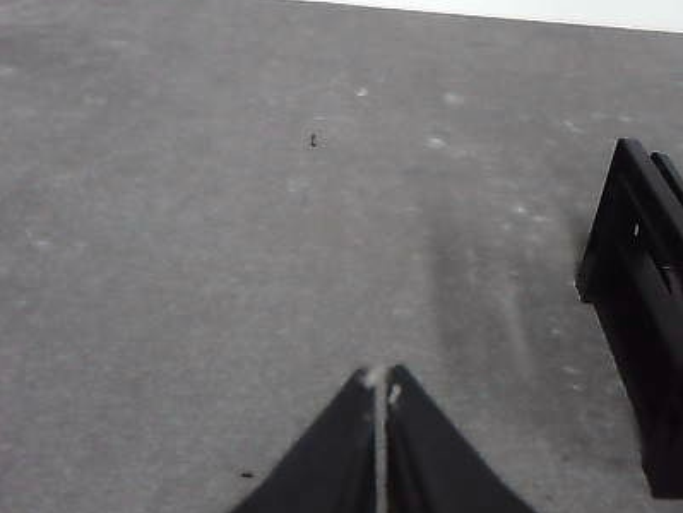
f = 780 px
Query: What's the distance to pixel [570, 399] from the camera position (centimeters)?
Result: 30.1 cm
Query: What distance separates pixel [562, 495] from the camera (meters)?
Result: 0.264 m
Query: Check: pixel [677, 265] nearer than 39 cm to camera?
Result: yep
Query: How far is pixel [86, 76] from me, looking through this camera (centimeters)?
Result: 52.1 cm
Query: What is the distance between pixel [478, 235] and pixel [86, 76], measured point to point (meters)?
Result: 0.293 m
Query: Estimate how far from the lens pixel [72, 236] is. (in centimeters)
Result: 36.8 cm
